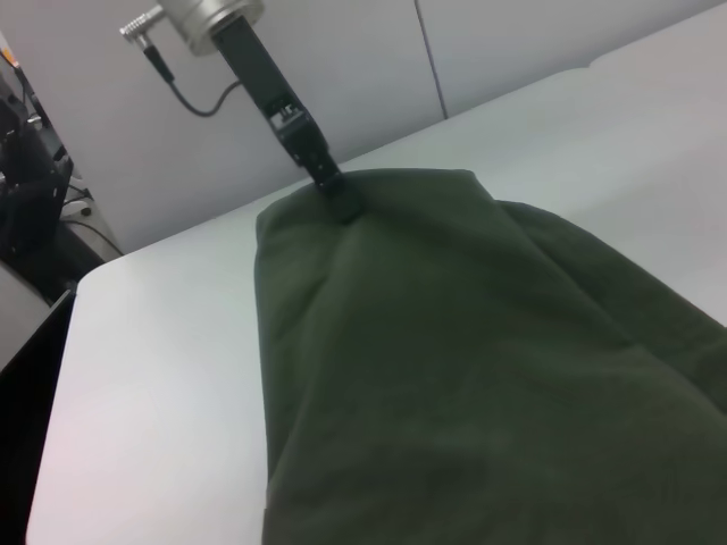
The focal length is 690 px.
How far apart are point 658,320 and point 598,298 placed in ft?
0.12

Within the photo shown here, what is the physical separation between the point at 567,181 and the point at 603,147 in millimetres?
60

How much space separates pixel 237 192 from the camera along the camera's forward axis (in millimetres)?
779

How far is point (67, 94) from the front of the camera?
692mm

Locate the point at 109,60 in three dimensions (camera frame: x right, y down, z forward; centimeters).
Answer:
(-25.9, -21.4, 69.3)

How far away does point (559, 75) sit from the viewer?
2.595 feet

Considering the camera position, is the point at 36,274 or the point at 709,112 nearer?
the point at 709,112

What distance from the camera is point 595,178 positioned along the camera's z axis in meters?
0.54

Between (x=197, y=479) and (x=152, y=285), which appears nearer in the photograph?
(x=197, y=479)

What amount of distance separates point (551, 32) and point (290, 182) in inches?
13.64

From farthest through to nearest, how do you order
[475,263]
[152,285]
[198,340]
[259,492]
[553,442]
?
[152,285] > [198,340] > [475,263] > [259,492] > [553,442]

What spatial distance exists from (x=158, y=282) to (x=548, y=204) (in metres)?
0.36

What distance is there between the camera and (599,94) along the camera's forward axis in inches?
27.50

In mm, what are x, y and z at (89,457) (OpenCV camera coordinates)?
(-177, 115, 438)

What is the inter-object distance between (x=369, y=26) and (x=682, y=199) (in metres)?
0.41

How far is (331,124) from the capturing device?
0.78 meters

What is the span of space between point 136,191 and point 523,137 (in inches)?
16.17

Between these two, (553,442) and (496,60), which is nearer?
(553,442)

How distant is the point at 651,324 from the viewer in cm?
36.4

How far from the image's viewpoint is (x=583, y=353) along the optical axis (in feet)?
1.17

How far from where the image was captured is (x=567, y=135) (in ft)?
2.08

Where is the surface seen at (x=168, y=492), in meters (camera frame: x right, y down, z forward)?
(-0.112, 0.122, 0.387)

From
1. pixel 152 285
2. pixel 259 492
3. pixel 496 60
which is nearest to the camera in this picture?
pixel 259 492
